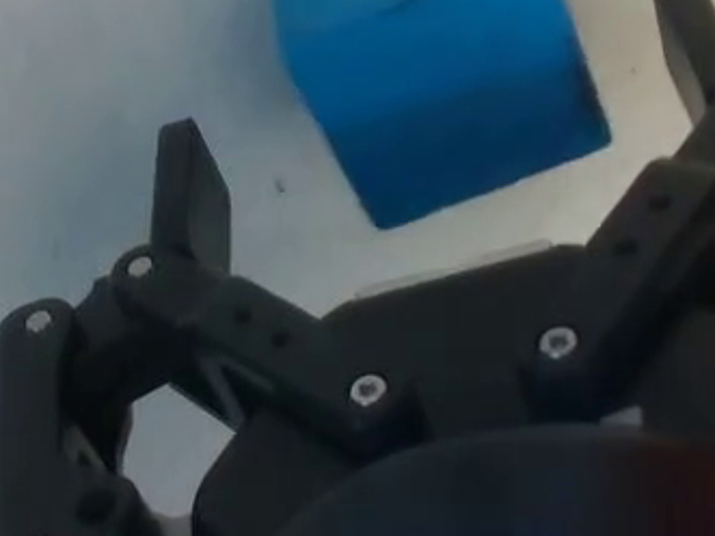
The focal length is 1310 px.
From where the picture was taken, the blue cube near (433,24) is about 9.0 inches away.
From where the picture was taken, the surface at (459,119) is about 9.5 inches away.
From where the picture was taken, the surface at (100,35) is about 11.1 inches away.
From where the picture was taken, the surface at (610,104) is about 12.2 inches away.
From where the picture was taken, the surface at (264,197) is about 12.5 inches away.
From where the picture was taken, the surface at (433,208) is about 10.0 inches away.
